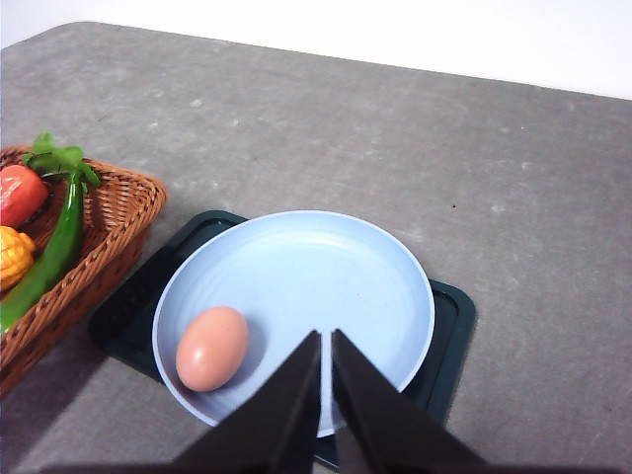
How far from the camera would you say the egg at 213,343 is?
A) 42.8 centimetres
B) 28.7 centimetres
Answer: B
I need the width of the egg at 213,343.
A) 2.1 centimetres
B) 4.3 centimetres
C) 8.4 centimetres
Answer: B
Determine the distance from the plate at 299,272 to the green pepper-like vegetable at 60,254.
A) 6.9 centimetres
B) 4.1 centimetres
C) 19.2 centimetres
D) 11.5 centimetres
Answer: C
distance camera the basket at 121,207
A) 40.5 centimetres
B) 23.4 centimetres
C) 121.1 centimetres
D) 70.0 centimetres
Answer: A
